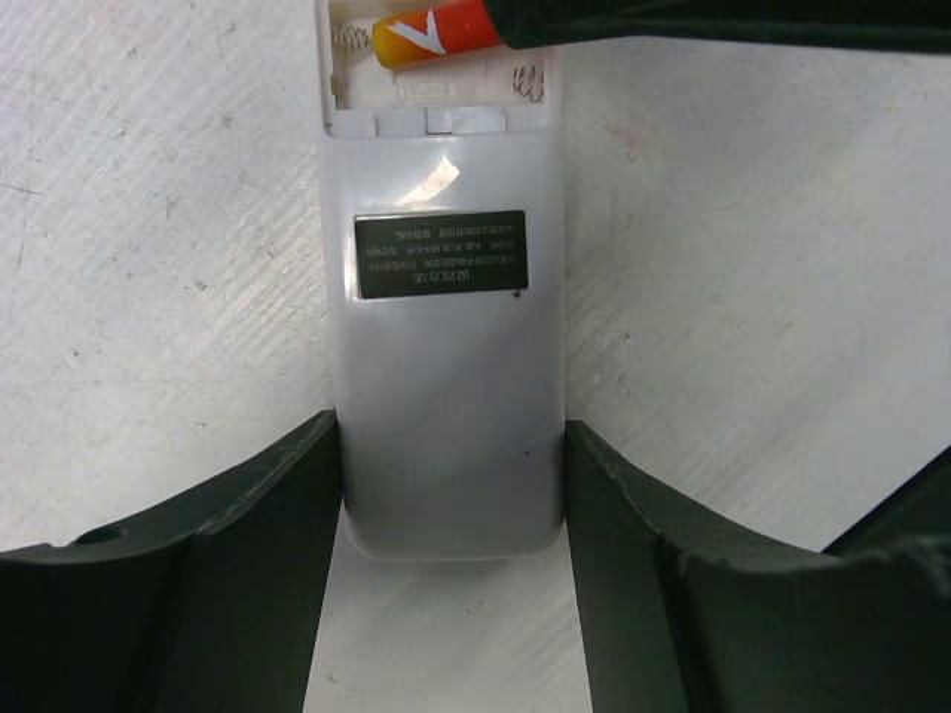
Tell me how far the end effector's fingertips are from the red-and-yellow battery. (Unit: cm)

~9.1 cm

